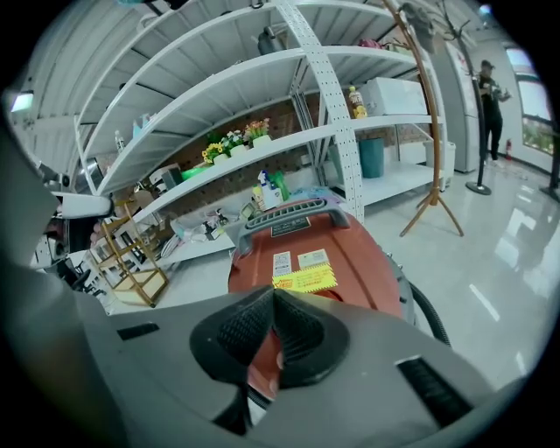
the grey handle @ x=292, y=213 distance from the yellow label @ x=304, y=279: 74 mm.
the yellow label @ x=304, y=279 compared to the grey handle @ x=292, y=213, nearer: The yellow label.
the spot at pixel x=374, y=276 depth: 101 mm.
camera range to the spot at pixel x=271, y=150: 572 mm.
